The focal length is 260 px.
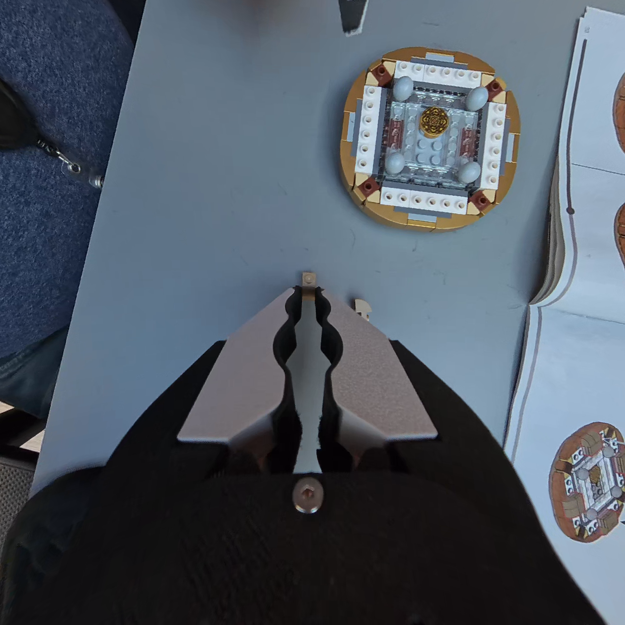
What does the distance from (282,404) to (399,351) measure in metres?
0.044

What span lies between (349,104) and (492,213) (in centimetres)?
10.8

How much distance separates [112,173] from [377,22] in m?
0.187

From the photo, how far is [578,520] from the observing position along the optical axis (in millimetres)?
162

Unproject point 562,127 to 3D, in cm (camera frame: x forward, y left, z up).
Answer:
(16.4, -15.6, 11.6)

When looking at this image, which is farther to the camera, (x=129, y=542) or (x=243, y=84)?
(x=243, y=84)

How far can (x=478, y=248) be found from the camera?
0.536 ft

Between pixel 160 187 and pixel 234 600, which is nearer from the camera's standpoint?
pixel 234 600

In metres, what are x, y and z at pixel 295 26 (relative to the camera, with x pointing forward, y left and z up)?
(0.161, 0.010, 0.175)

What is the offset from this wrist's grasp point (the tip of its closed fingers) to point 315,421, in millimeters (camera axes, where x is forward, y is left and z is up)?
(7, -4, -80)

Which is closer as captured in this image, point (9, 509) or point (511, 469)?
point (511, 469)

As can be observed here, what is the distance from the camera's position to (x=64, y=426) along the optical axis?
6.11 inches

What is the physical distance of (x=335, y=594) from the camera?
39 mm

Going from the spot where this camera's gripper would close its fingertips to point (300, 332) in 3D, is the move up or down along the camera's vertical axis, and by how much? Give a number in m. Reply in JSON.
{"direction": "down", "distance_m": 0.025}

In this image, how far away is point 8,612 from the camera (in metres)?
0.135

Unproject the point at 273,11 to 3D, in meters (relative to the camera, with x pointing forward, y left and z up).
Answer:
(0.161, 0.024, 0.184)

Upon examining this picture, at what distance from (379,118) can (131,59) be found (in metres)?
0.160

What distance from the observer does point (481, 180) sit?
0.479 ft

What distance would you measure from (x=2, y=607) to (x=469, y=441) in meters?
0.242

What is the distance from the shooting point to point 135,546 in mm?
44

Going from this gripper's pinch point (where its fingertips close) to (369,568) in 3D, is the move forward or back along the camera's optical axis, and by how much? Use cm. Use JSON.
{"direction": "back", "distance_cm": 11.2}

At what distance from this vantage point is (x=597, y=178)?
0.161 m

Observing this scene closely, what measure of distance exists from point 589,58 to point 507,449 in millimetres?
250

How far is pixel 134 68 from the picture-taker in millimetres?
157

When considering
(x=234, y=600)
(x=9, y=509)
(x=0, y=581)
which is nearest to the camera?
(x=234, y=600)

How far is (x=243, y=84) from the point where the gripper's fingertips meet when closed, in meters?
0.132

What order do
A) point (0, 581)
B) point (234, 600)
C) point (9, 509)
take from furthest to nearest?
point (9, 509) → point (0, 581) → point (234, 600)
